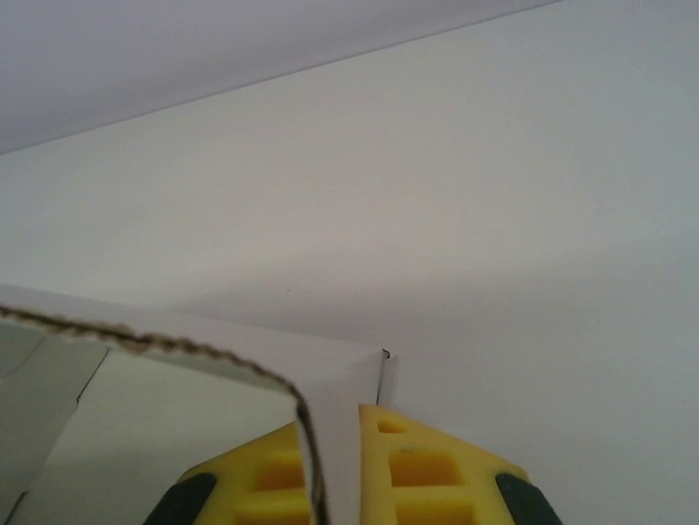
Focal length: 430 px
From the viewpoint of this photo, the spot at pixel (31, 132) is sixty-one centimetres away.
The range from the camera to the spot at pixel (486, 24) is forty-three centimetres.
Of the spot at pixel (442, 194) and the spot at pixel (416, 470), the lower depth value goes to the spot at pixel (416, 470).
Comparing the spot at pixel (401, 436) and the spot at pixel (303, 230), the more distant object is the spot at pixel (303, 230).
Looking through the camera, the spot at pixel (256, 88) is about forty-nine centimetres away.
